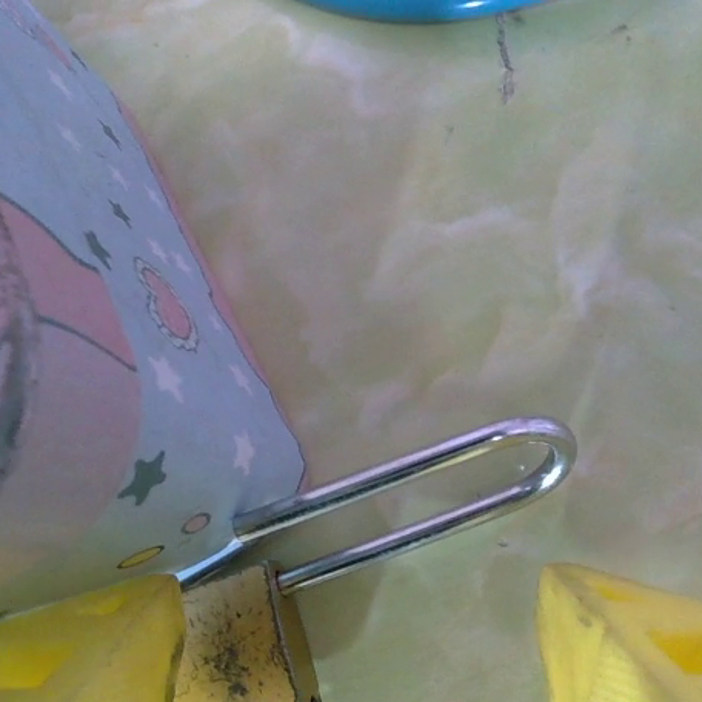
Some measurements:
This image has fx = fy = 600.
Fingertips to the padlock at (444, 490): how far? Tell me briefly.

Distance is 26 mm.

